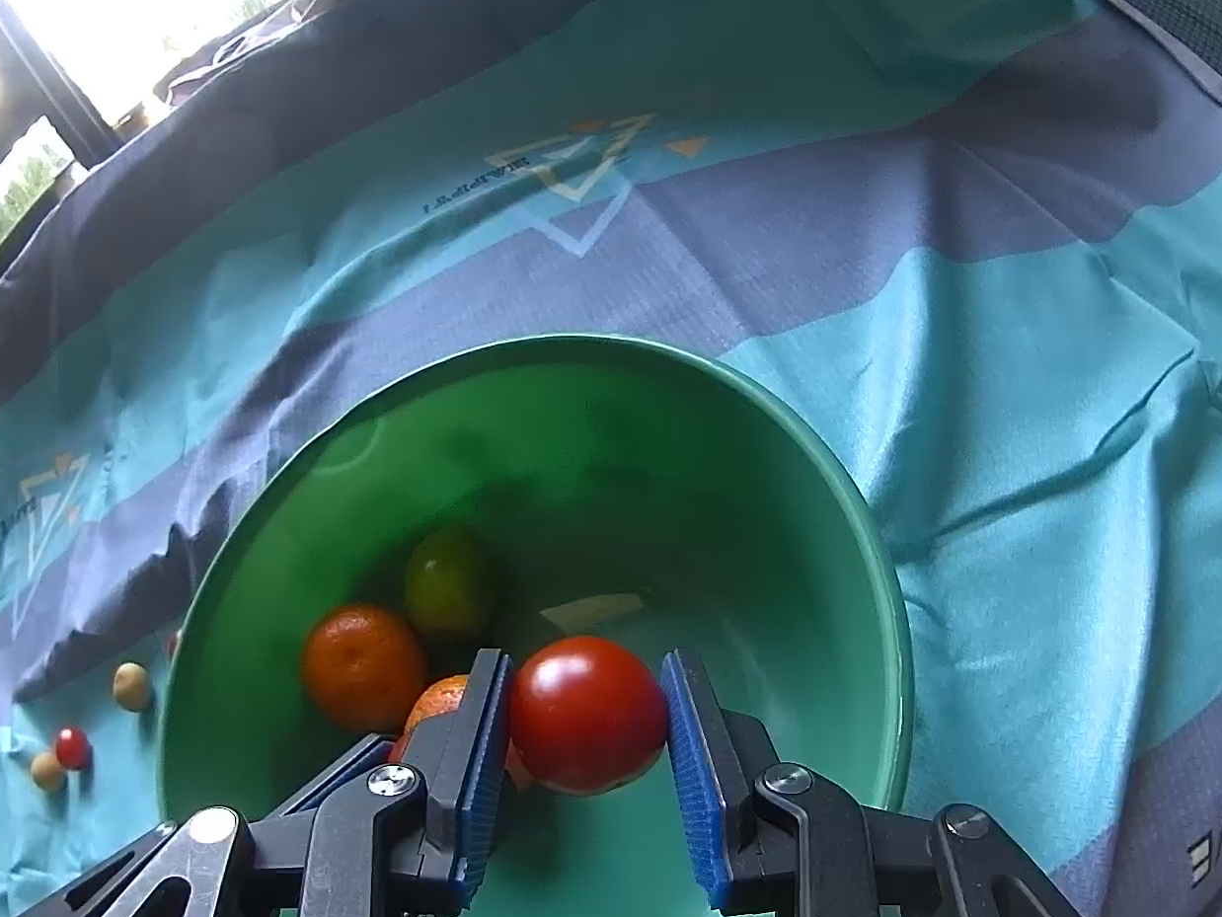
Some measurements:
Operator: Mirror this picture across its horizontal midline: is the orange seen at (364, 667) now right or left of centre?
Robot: left
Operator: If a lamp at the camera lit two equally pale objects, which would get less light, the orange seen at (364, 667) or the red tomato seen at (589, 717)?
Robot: the orange
